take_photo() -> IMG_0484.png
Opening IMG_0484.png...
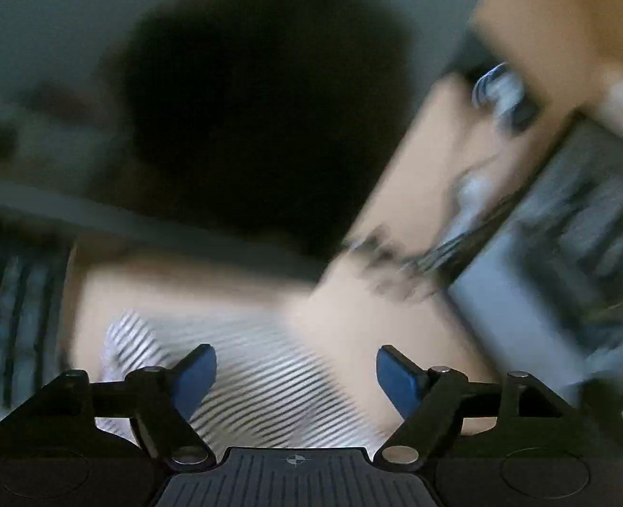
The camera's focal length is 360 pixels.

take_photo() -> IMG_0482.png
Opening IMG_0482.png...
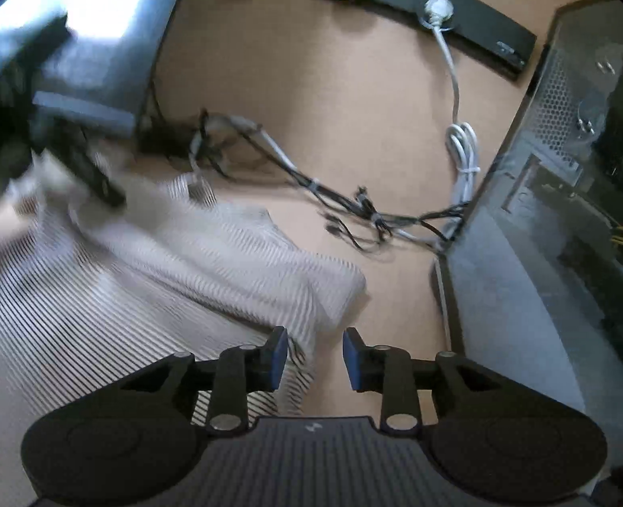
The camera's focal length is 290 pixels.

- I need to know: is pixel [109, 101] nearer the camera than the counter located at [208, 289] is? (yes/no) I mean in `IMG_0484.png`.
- Yes
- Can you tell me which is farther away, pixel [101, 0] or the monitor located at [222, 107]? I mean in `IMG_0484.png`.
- The monitor located at [222, 107]
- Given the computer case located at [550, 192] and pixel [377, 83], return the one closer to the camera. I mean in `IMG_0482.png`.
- The computer case located at [550, 192]
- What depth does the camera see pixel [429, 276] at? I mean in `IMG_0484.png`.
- 0.625 m
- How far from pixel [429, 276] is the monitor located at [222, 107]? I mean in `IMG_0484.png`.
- 0.538 m
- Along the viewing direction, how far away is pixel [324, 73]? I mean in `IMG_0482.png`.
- 0.372 m
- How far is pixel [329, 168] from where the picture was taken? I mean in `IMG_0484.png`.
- 0.215 m
